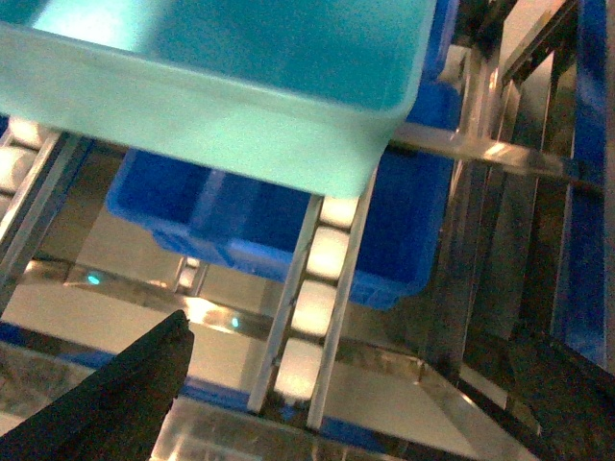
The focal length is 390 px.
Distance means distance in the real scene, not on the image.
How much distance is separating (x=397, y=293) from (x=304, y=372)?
285 millimetres

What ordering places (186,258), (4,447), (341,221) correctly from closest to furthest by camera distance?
(4,447), (341,221), (186,258)

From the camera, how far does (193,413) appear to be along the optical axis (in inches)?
7.92

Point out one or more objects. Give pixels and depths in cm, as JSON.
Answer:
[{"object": "bin", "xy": [232, 86], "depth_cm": 13.8}]

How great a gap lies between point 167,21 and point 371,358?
0.553 meters

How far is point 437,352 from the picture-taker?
23.75 inches

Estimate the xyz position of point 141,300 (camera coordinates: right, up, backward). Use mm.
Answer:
(-306, -111, -671)

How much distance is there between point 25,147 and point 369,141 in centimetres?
24.7

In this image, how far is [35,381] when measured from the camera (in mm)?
217

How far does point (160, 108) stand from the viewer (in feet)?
0.561

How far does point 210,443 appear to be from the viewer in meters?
0.198

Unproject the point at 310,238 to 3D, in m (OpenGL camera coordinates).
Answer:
(-0.004, -0.001, -0.245)

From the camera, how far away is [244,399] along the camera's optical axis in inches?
8.57

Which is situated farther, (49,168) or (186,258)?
(186,258)

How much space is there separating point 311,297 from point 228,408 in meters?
0.075

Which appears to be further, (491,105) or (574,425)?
(491,105)

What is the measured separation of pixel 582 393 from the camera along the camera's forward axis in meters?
0.076

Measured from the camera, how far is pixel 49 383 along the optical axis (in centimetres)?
21.6
